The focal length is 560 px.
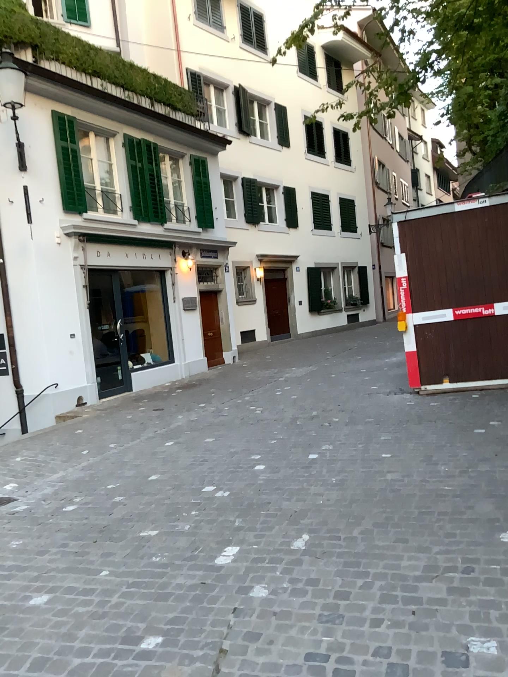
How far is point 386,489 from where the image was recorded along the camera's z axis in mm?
4074

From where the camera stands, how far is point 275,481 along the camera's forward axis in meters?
4.59

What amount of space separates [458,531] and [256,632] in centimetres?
140

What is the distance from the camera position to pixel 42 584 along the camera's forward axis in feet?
10.3

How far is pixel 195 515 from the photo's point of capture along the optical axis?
3.98m

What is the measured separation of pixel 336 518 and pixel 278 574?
2.68ft

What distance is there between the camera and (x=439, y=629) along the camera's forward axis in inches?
91.0

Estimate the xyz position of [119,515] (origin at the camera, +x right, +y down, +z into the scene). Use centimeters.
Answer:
(-99, 136, 415)

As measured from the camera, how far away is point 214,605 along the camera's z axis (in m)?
2.69

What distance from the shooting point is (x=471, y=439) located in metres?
4.84

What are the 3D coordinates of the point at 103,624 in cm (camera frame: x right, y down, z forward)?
(-70, 138, 265)

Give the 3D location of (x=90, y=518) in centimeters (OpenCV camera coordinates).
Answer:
(-120, 138, 416)

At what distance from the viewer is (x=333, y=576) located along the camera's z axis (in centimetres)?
284

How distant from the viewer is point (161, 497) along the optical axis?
14.7 ft
